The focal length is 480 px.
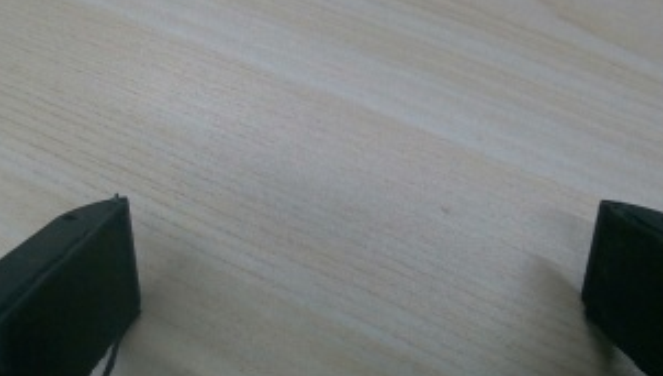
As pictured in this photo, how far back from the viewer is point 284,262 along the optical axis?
0.10m

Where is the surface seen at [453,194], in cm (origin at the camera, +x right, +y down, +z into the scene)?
(2.8, 0.1, 11.2)

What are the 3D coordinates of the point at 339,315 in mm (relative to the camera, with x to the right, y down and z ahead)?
(2, 26, 99)

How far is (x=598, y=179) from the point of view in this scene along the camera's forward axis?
0.380ft

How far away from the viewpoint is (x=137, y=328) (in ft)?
0.32

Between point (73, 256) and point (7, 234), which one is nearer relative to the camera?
point (73, 256)

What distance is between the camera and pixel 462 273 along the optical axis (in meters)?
0.10

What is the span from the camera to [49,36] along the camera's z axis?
13.1cm

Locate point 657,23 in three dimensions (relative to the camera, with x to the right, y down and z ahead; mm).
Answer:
(95, -48, 140)

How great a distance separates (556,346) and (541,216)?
0.03m

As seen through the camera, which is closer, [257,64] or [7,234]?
[7,234]

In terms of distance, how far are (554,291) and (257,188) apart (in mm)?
69

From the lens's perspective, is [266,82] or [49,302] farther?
[266,82]

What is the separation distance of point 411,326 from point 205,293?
0.142 ft

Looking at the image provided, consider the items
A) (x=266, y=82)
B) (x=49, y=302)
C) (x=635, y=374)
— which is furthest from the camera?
(x=266, y=82)

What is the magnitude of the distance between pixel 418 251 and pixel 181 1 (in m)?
0.10

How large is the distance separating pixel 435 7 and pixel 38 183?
11.6cm

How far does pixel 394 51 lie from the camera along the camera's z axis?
132mm

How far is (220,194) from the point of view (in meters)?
0.11

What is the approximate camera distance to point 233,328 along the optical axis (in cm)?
9.7

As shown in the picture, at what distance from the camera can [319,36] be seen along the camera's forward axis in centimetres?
13.3

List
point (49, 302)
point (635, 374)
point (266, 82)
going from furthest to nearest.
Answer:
point (266, 82), point (635, 374), point (49, 302)

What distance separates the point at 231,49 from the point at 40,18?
0.188ft
